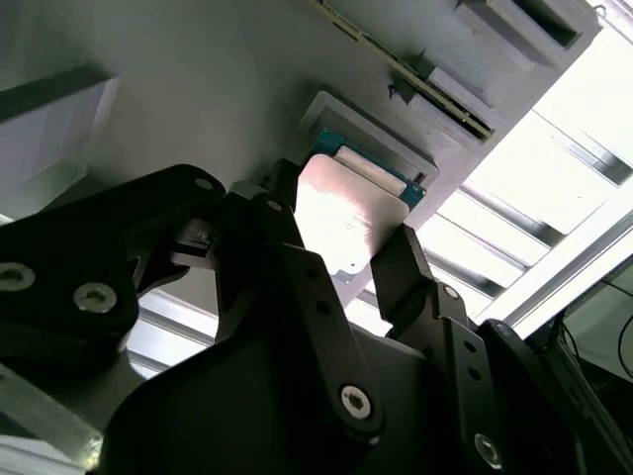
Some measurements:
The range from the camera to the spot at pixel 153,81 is 15.5 centimetres.
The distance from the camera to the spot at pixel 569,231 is 19.3 centimetres.
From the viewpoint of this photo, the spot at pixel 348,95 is 15.6 centimetres away.
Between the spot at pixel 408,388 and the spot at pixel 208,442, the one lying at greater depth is the spot at pixel 408,388.
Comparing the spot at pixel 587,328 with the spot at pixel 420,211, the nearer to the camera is the spot at pixel 420,211.
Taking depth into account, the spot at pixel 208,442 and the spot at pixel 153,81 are 14.4 centimetres apart.
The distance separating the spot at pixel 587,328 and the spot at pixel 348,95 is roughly 133.2 centimetres.
